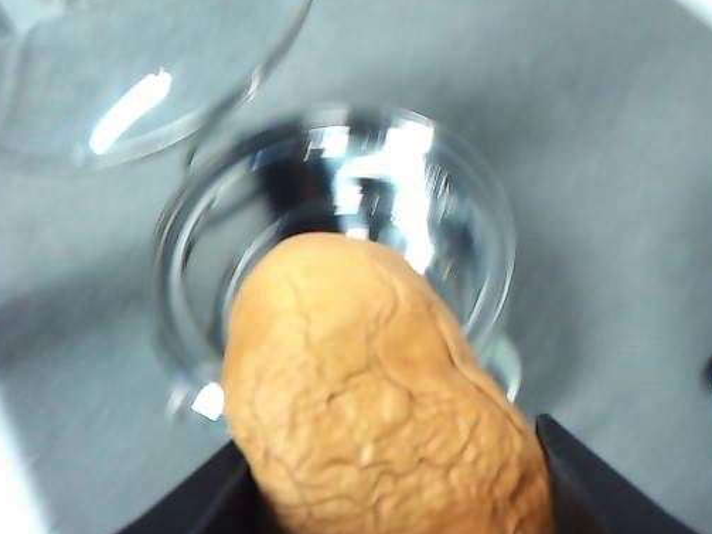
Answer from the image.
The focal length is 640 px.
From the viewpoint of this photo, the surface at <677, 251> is 20.9 in away.
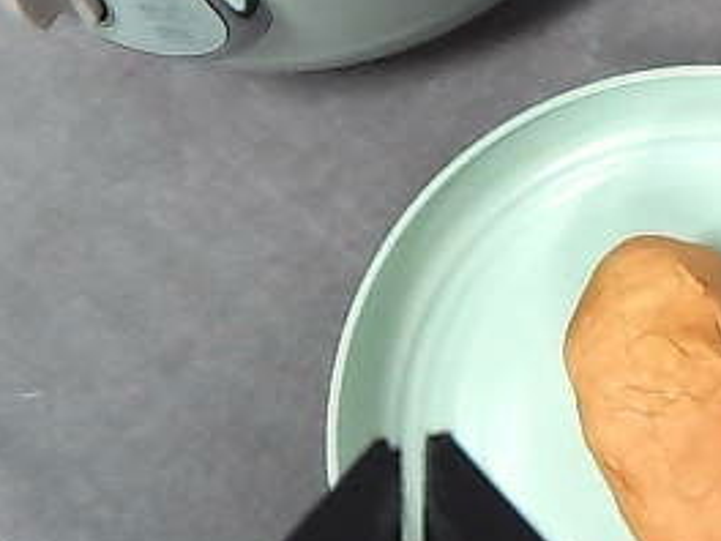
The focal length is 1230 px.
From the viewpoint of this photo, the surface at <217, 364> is 15.9 in away.
